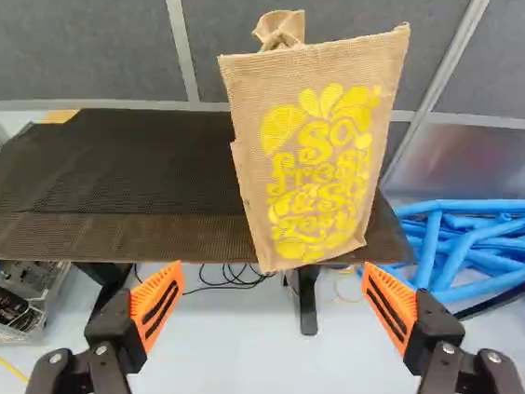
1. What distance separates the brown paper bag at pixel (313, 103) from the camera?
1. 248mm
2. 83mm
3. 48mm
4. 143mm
1.
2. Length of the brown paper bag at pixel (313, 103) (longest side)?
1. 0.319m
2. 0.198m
1.
